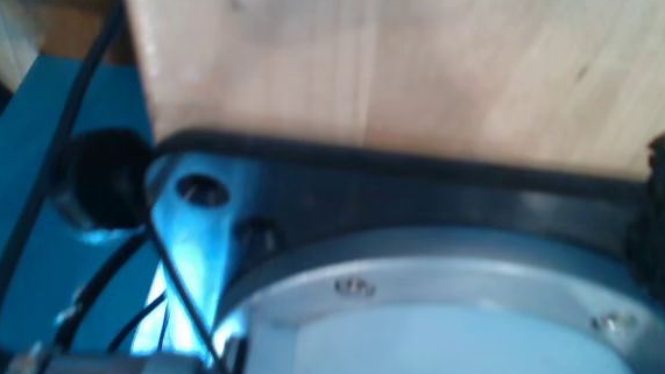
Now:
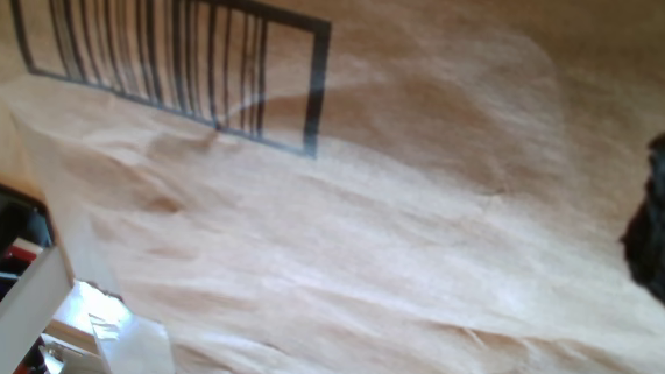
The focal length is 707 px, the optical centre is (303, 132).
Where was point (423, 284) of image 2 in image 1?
out of view
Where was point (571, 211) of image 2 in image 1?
out of view
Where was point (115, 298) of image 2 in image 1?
out of view
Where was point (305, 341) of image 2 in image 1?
out of view
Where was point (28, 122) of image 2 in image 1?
out of view
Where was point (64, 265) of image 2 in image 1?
out of view
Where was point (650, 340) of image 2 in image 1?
out of view
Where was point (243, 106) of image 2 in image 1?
out of view
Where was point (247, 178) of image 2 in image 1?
out of view
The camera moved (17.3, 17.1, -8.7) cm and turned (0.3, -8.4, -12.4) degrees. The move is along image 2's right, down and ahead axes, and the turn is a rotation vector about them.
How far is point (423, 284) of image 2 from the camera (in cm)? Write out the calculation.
Same point in image 1: out of view, so can't triangulate
Estimated depth ≈ 20.0 cm
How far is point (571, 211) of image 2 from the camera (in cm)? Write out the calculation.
Same point in image 1: out of view, so can't triangulate
Estimated depth ≈ 14.4 cm
